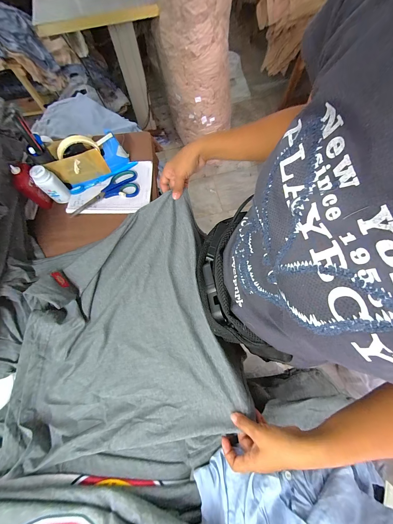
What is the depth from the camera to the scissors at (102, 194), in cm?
52.6
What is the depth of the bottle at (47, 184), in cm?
48.6
